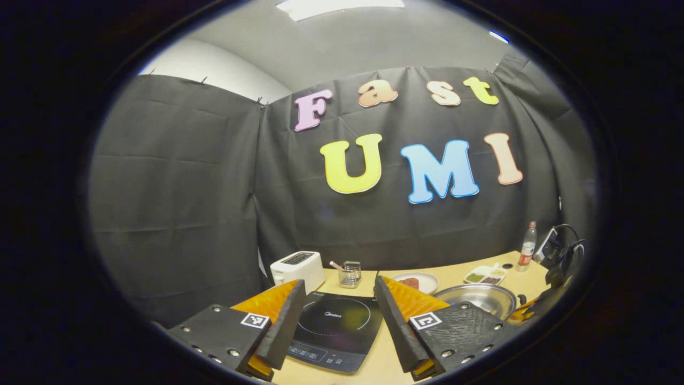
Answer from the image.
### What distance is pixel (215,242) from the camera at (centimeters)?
72.4 cm.

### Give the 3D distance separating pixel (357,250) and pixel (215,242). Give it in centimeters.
79.8 cm.

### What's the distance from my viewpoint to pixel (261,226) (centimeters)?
100.5 cm.

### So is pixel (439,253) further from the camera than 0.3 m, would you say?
Yes.

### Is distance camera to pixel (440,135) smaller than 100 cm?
Yes.

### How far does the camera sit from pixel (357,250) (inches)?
33.6 in.

